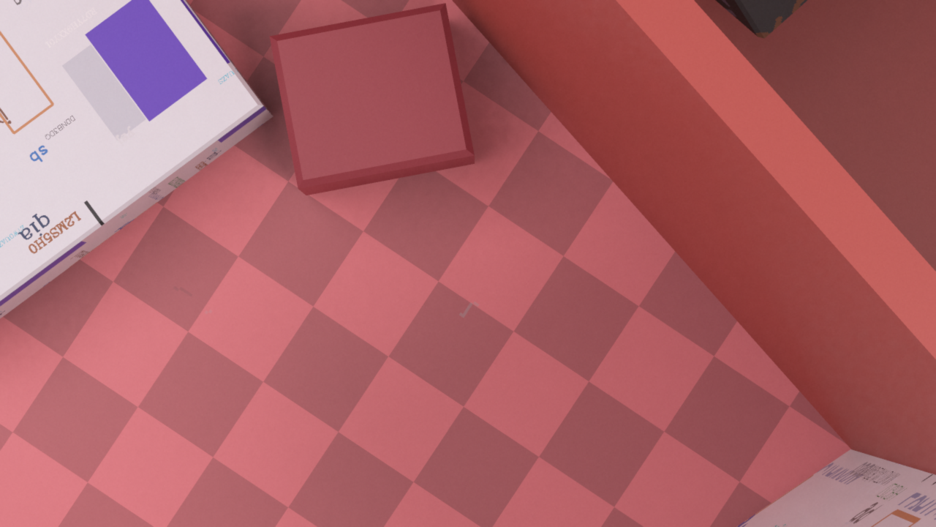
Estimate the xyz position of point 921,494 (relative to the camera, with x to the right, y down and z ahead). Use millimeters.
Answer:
(77, 39, 468)

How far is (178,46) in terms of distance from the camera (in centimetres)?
56.2

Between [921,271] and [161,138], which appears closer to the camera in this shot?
[921,271]

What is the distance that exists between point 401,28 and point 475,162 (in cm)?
4.2

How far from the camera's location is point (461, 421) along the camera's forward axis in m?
0.59

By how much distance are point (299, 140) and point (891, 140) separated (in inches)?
4.99

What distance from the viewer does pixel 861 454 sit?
56.7cm

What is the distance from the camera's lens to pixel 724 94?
0.37 meters

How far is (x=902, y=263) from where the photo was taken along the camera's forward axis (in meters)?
0.37

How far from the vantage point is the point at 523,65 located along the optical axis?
0.56 metres

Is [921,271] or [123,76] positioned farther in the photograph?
[123,76]

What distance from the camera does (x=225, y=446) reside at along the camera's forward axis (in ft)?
1.93

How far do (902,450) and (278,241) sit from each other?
0.15 m

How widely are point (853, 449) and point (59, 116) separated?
0.18 metres

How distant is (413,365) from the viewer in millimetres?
589

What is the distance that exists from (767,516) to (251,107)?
0.14 metres

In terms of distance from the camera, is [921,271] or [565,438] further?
[565,438]

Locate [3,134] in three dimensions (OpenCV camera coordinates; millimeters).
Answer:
(-94, -26, 562)

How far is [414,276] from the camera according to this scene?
1.934 feet

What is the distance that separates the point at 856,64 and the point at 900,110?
0.01 m

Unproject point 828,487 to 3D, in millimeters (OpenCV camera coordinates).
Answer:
(72, 45, 552)
